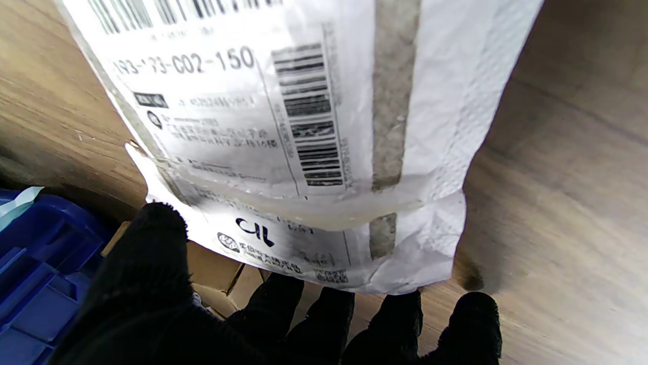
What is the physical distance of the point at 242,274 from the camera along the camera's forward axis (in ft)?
0.597

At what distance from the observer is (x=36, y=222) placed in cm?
19.7

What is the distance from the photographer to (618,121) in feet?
0.224

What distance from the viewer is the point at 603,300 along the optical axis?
0.379 ft

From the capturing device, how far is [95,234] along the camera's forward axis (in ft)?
0.683

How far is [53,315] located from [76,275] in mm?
27

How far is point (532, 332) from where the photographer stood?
0.150m

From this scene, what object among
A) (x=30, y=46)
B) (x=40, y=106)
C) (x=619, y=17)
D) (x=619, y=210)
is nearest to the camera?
(x=619, y=17)

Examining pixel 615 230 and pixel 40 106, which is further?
pixel 40 106

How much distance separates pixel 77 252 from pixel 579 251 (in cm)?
29.1

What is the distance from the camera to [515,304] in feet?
0.448

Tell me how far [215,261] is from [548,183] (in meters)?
0.178

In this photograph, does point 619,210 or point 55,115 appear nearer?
point 619,210

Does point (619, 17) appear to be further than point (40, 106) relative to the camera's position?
No

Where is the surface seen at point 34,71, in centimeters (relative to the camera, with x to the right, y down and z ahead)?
(-12.7, -5.3, 12.4)

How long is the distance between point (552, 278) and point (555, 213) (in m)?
0.042

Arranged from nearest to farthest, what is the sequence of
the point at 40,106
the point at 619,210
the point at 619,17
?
the point at 619,17 < the point at 619,210 < the point at 40,106

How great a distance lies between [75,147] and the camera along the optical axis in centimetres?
16.2

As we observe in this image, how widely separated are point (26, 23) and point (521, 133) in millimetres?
179

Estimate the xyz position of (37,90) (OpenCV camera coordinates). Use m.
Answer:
(-0.136, -0.048, 0.134)

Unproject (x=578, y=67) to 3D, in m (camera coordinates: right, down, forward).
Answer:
(0.062, -0.028, 0.063)

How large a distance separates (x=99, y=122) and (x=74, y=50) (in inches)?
1.54

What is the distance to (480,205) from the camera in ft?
0.328
